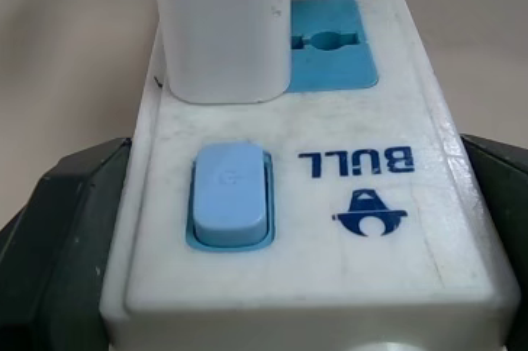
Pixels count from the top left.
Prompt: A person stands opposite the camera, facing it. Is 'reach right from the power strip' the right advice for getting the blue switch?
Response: yes

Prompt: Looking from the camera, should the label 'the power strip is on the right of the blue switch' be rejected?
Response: no

